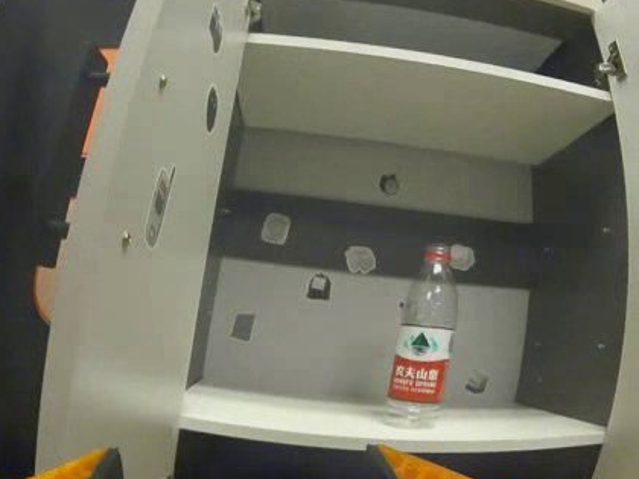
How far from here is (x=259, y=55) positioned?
528mm

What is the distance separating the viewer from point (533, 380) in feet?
2.17

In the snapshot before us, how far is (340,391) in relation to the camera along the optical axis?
0.69 meters

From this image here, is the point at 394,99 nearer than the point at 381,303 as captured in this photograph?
Yes

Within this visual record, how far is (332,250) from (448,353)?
0.911 feet

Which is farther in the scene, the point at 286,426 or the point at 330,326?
the point at 330,326

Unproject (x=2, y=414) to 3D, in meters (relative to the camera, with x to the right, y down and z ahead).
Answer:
(-0.609, 0.410, 0.759)

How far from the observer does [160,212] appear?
27.0 cm

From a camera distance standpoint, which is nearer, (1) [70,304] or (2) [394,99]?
(1) [70,304]

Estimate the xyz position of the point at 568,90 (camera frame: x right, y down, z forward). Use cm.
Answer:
(31.0, -19.7, 51.4)

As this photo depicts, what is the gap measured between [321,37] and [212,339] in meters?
0.56

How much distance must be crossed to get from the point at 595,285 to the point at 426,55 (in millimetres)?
380

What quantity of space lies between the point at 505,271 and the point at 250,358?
420 millimetres

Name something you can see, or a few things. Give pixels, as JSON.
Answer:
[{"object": "clear water bottle", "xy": [422, 333]}]

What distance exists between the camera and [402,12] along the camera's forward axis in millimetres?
633

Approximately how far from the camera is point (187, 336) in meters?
0.39

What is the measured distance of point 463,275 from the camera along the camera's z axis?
72.7 centimetres

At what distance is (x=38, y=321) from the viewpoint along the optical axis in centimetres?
83.1
